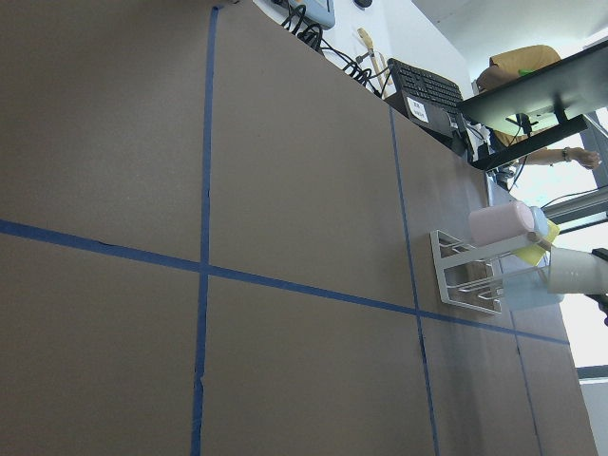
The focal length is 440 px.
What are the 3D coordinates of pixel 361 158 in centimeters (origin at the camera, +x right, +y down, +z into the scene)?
(9.2, -11.7, 71.3)

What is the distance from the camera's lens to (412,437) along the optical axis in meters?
0.592

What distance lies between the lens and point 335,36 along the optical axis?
3.232 feet

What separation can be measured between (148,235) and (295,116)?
11.85 inches

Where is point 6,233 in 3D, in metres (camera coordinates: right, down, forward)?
(-0.216, 0.002, 0.319)

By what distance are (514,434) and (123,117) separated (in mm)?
840

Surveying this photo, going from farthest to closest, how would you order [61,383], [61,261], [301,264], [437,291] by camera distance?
[437,291], [301,264], [61,261], [61,383]

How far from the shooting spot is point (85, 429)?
31.8cm

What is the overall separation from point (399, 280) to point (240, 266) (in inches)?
12.18

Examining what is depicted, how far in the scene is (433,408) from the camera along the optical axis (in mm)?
648

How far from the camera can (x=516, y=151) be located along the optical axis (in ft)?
3.879

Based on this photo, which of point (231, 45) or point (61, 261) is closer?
point (61, 261)

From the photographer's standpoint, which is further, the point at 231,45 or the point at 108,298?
the point at 231,45

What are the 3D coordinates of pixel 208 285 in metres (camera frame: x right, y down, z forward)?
(-0.093, 0.053, 0.429)

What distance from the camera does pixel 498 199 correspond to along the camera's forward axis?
3.779 ft

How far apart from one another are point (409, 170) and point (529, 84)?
387 mm

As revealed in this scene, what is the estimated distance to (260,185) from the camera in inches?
20.64

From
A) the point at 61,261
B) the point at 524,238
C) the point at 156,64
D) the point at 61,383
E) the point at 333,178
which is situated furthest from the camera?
the point at 524,238

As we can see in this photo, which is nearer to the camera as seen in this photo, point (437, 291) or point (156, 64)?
point (156, 64)

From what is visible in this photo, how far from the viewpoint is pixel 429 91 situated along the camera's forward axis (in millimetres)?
1252

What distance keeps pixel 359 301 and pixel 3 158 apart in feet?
1.406

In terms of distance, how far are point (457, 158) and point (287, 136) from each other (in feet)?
1.899

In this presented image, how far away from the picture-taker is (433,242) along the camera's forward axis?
0.801 metres
